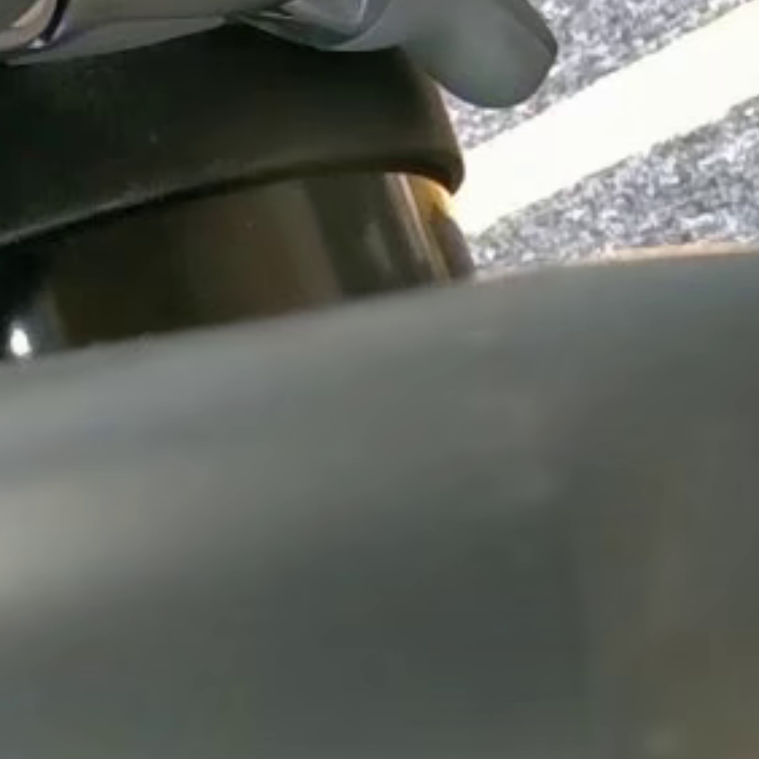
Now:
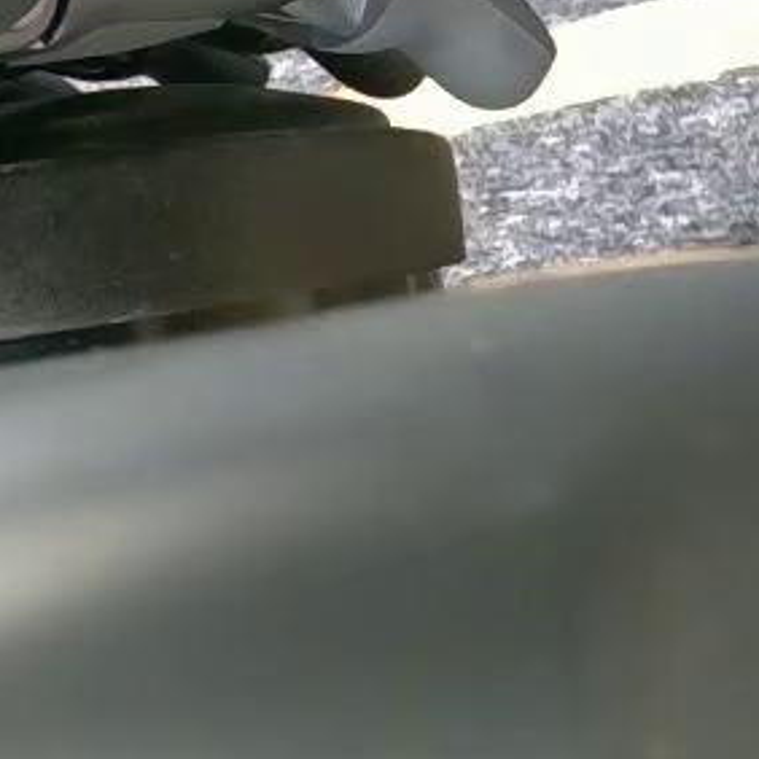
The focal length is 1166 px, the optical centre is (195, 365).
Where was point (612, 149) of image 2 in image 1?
[639, 208]
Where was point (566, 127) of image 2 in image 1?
[588, 198]
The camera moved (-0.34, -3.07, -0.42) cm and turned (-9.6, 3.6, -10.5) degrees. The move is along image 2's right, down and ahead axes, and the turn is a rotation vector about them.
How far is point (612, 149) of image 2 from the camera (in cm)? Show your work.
In image 1: (639, 208)
Lens distortion: small
With the camera's turn undone = (639, 208) rotated by (9.6, -3.6, 10.5) degrees = (609, 89)
Shift in y = 89 - 149 = -60 px
Pixels from centre = 89 - 365 = -276 px
Depth = (focal length · move down - pixels from centre · move ahead) / shift = (1166 · (-3.07) - (-276) · (-0.42)) / (-60) = (-3579.62 - 115.92) / (-60) = -3695.54 / (-60) = 61.6 cm
